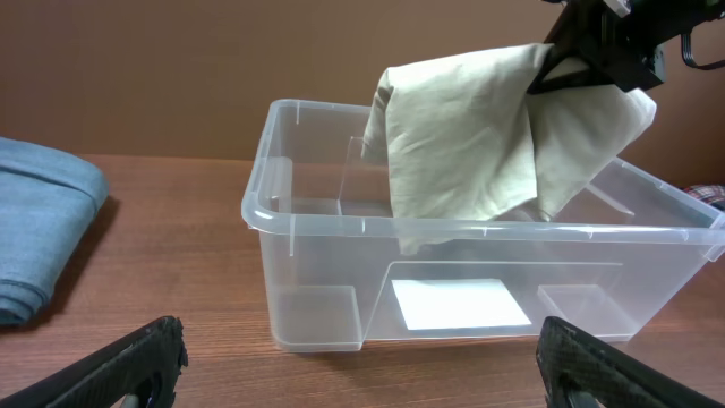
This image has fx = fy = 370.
Query: Which way must you shift to be aligned with the cream cloth at pixel [453, 136]: left or right?
Result: Right.
Query: What advance is still needed to bring the fingertips level with the cream cloth at pixel [453, 136]? I need it in millimeters. A rough figure will do. Write numbers in words.
Result: Two hundred sixty-seven millimetres.
